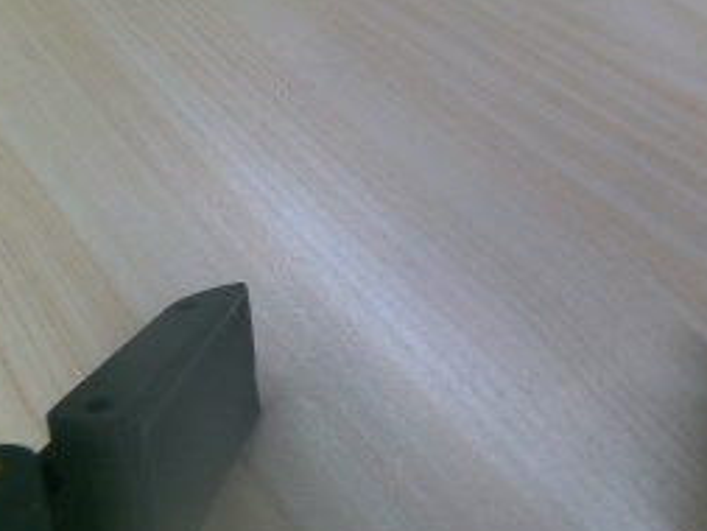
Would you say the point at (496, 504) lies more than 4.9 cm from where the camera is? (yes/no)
yes

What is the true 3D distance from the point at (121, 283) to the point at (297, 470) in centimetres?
5.0

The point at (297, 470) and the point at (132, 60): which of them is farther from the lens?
point at (132, 60)

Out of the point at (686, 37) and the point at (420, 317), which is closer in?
point at (420, 317)

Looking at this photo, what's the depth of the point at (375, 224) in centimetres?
12.2

